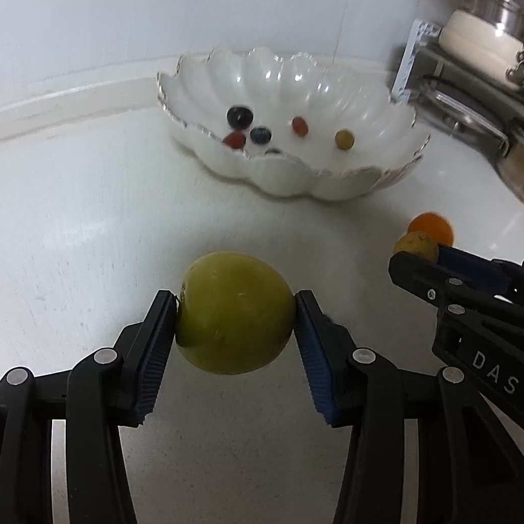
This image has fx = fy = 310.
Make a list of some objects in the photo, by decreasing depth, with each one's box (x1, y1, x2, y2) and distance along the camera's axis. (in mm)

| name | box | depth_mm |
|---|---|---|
| dark grape | [226, 106, 254, 130] | 326 |
| white scalloped bowl | [158, 48, 429, 201] | 326 |
| small brown fruit | [335, 129, 355, 151] | 324 |
| dark grape | [250, 126, 272, 145] | 314 |
| small brown fruit | [393, 231, 439, 263] | 147 |

